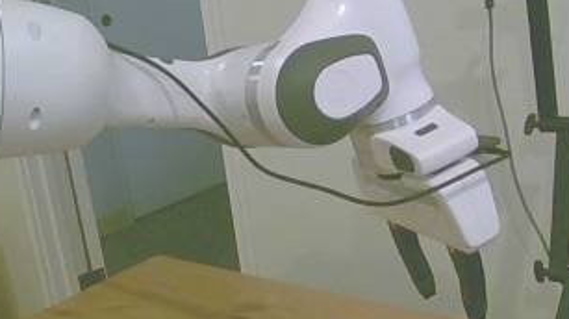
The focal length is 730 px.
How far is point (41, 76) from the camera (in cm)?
45.6
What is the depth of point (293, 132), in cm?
58.9
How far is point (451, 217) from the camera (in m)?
0.621
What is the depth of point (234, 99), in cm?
63.5
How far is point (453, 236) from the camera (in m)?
0.641
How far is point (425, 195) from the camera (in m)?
0.663
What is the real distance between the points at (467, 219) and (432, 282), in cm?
18.3
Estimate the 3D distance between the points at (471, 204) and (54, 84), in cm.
35.4
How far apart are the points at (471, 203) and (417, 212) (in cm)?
7.6
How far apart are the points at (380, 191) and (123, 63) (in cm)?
29.5
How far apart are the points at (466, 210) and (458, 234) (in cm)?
2.5
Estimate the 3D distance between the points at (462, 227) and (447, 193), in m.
0.032
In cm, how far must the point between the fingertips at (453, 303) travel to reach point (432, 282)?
4.1
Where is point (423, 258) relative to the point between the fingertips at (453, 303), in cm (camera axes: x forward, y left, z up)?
2.7, 2.5, 4.2
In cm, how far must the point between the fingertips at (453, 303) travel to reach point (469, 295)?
6.2
